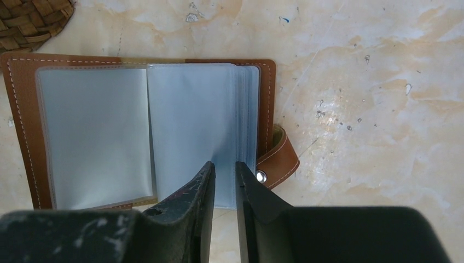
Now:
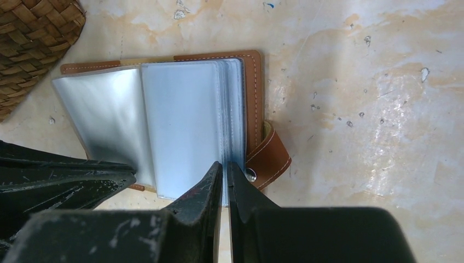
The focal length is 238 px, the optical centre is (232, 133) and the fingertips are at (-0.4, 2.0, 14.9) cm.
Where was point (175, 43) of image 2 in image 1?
[185, 45]
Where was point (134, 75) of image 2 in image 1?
[140, 75]
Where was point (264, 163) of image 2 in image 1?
[274, 164]
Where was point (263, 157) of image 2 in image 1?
[274, 159]
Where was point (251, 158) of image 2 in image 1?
[264, 160]
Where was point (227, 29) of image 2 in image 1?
[242, 38]
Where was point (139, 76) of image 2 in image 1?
[145, 77]
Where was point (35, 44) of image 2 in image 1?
[12, 32]
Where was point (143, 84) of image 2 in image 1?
[149, 84]
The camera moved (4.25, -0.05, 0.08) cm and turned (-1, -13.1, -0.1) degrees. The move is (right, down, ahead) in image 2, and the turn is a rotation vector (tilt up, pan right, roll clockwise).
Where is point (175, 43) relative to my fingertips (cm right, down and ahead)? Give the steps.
Same point in image 1: (185, 45)
Lens distortion: small
Without the rotation = (185, 45) rotated by (1, 13.1, 0.1) degrees = (240, 42)
Shift in x = 240 - 175 = 65 px
Pixels from centre = 240 - 232 = 8 px
Depth = (focal length * move right - pixels from centre * move ahead) / shift = (238 * 4.25 - 8 * 0.08) / 65 = (1011.5 - 0.64) / 65 = 1010.86 / 65 = 15.6 cm
Right of the camera = (x - centre x) * depth / focal length = (175 - 232) * 15.6 / 238 = -3.7 cm
Down from the camera = (y - centre y) * depth / focal length = (43 - 133) * 15.6 / 238 = -5.9 cm
From the fingertips = (right, down, depth) - fingertips = (-3.7, -5.9, 15.6) - (-0.4, 2.0, 14.9) = (-3.3, -7.9, 0.7) cm
Between the fingers? no
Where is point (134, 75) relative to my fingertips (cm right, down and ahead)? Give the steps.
Same point in image 1: (140, 75)
Lens distortion: small
Without the rotation = (140, 75) rotated by (1, 13.1, 0.1) degrees = (198, 74)
Shift in x = 198 - 134 = 64 px
Pixels from centre = 198 - 232 = -34 px
Depth = (focal length * move right - pixels from centre * move ahead) / shift = (238 * 4.25 - (-34) * 0.08) / 64 = (1011.5 - (-2.72)) / 64 = 1014.22 / 64 = 15.8 cm
Right of the camera = (x - centre x) * depth / focal length = (134 - 232) * 15.8 / 238 = -6.5 cm
Down from the camera = (y - centre y) * depth / focal length = (75 - 133) * 15.8 / 238 = -3.9 cm
From the fingertips = (right, down, depth) - fingertips = (-6.5, -3.9, 15.8) - (-0.4, 2.0, 14.9) = (-6.1, -5.9, 0.9) cm
Between the fingers? no
